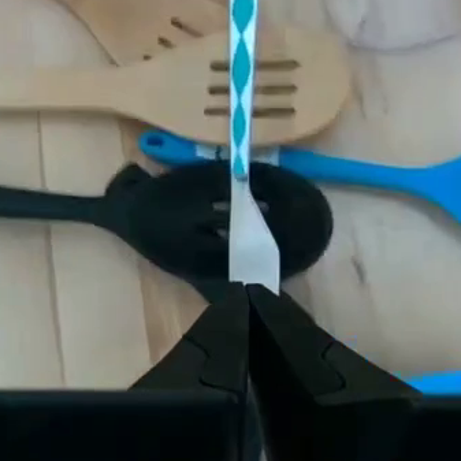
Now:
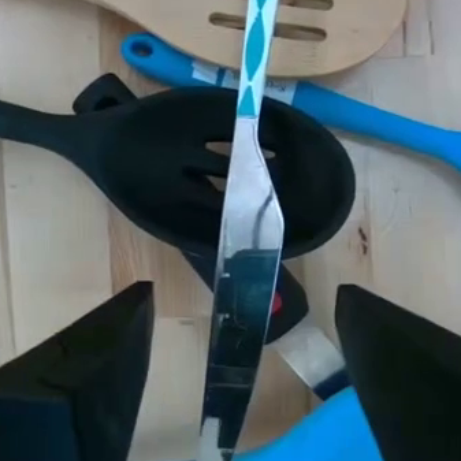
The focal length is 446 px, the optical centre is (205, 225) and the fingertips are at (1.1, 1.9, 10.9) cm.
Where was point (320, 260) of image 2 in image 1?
[325, 291]
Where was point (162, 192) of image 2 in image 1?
[180, 244]
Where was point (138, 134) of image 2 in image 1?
[158, 202]
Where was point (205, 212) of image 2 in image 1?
[217, 255]
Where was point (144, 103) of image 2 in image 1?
[157, 179]
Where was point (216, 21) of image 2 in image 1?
[210, 113]
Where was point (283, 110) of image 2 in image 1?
[270, 169]
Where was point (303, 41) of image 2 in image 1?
[277, 117]
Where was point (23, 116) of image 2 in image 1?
[67, 202]
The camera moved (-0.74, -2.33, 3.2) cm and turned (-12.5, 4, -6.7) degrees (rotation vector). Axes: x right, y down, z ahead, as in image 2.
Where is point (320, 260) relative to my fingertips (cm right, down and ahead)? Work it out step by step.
Same point in image 1: (325, 291)
Lens distortion: small
With the camera's turn undone = (325, 291) rotated by (12.5, -4, 6.7) degrees = (288, 204)
Shift in y = 204 − 260 = -56 px
Pixels from centre = 204 − 225 = -21 px
Depth = (focal length × move down − pixels from centre × move ahead) ÷ shift = (446 × (-2.33) − (-21) × 3.2) ÷ (-56) = (-1039.18 − (-67.2)) ÷ (-56) = -971.98 ÷ (-56) = 17.4 cm
Right of the camera = (x − centre x) × depth ÷ focal length = (320 − 205) × 17.4 ÷ 446 = 4.5 cm
Down from the camera = (y − centre y) × depth ÷ focal length = (260 − 225) × 17.4 ÷ 446 = 1.4 cm
Offset = (right, down, depth) − fingertips = (4.5, 1.4, 17.4) − (1.1, 1.9, 10.9) = (3.4, -0.5, 6.5) cm
Would the fingertips close on that exact spot? no
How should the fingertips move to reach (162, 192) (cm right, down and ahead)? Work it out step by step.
Same point in image 1: (180, 244)
Lens distortion: small
With the camera's turn undone = (180, 244) rotated by (12.5, -4, 6.7) degrees = (152, 141)
Shift in y = 141 − 192 = -51 px
Pixels from centre = 141 − 225 = -84 px
Depth = (focal length × move down − pixels from centre × move ahead) ÷ shift = (446 × (-2.33) − (-84) × 3.2) ÷ (-51) = (-1039.18 − (-268.8)) ÷ (-51) = -770.38 ÷ (-51) = 15.1 cm
Right of the camera = (x − centre x) × depth ÷ focal length = (162 − 205) × 15.1 ÷ 446 = -1.5 cm
Down from the camera = (y − centre y) × depth ÷ focal length = (192 − 225) × 15.1 ÷ 446 = -1.1 cm
Offset = (right, down, depth) − fingertips = (-1.5, -1.1, 15.1) − (1.1, 1.9, 10.9) = (-2.6, -3.0, 4.2) cm
Would the fingertips close on that exact spot? no
